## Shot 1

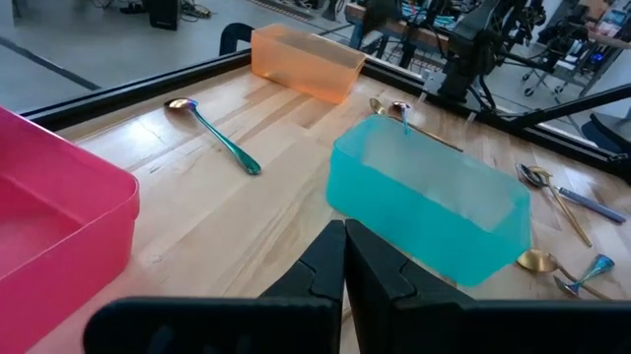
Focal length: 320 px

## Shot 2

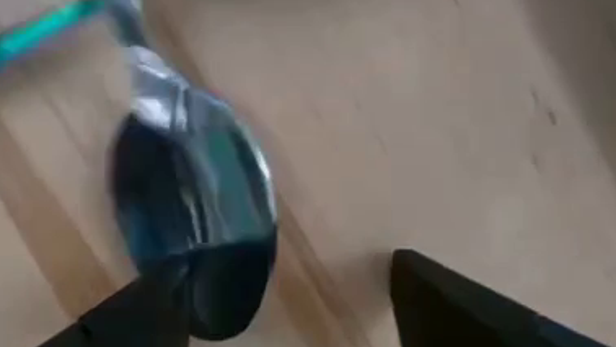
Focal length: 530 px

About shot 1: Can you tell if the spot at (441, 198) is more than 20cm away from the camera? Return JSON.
{"result": true}
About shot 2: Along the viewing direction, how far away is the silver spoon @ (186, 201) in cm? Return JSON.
{"result_cm": 10.1}
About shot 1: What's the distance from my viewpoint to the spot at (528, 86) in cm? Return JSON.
{"result_cm": 454.4}
